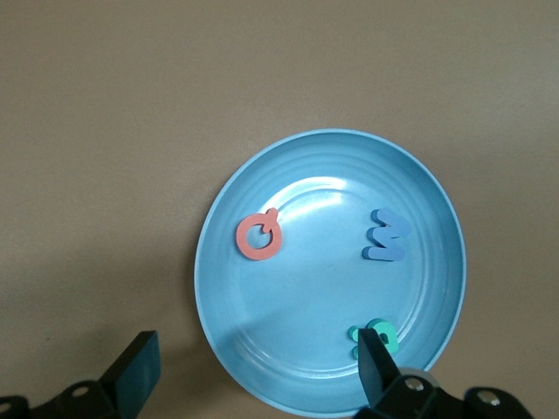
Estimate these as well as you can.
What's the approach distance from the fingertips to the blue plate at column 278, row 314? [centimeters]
Approximately 7.4 cm.
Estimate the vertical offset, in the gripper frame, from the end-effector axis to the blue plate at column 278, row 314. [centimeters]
Down: 2.3 cm.
